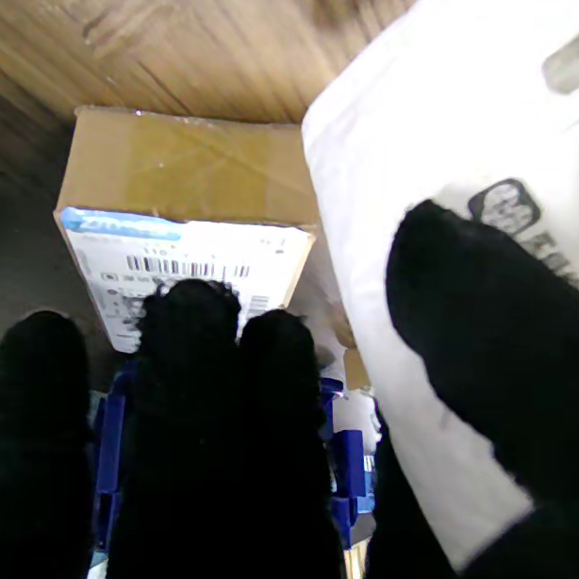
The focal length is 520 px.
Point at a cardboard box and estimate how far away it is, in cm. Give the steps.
Pixel: (188, 197)
Edge pixels: (57, 224), (309, 248)
Size in pixels = √((309 - 57)² + (248 - 224)²) = 253 px
Physical size ≈ 7.8 cm
Depth = focal length · physical size / size in pixels = 520 · 7.8 / 253 = 16.0 cm
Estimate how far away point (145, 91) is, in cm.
16.3
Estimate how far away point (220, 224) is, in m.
0.154
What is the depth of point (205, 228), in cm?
15.6
